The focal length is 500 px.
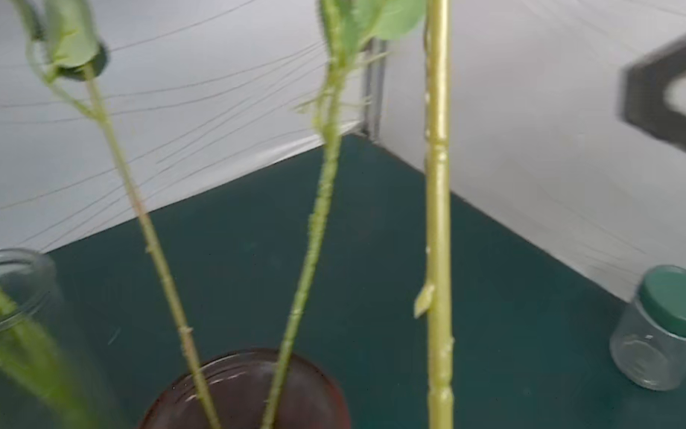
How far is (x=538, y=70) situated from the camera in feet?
2.082

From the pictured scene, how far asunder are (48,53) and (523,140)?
59.0cm

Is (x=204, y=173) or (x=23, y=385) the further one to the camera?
(x=204, y=173)

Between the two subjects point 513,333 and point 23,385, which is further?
point 513,333

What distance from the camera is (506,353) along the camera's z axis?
54.2 cm

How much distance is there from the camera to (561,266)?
0.654 m

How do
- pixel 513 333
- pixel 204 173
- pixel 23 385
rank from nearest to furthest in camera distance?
pixel 23 385, pixel 513 333, pixel 204 173

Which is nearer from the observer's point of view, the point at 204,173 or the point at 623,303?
the point at 623,303

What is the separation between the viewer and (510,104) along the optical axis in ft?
2.254

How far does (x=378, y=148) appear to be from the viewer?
33.96 inches

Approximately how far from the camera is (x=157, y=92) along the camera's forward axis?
0.656m

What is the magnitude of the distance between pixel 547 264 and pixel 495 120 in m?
0.213

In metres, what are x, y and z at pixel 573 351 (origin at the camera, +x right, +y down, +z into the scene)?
(0.269, 0.149, 0.543)

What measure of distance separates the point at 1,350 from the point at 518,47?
607 millimetres

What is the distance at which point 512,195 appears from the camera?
0.738 meters

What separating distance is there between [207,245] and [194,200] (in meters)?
0.091

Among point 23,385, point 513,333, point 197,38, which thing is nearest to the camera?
point 23,385

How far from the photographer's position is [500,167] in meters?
0.737

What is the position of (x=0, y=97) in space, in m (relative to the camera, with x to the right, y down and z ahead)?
(-0.326, -0.108, 0.560)

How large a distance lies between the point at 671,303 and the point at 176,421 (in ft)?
1.486

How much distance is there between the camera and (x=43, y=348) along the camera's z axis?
1.154ft

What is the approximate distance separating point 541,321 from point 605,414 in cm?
12.4

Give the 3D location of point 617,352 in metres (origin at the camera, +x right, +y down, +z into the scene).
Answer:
(0.311, 0.147, 0.521)
